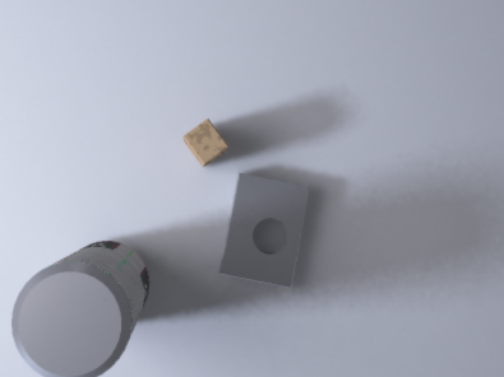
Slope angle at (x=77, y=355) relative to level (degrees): 0
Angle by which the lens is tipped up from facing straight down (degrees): 5
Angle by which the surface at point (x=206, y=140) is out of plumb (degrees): 90
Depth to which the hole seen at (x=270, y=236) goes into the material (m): 0.012
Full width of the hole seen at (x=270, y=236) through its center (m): 0.022
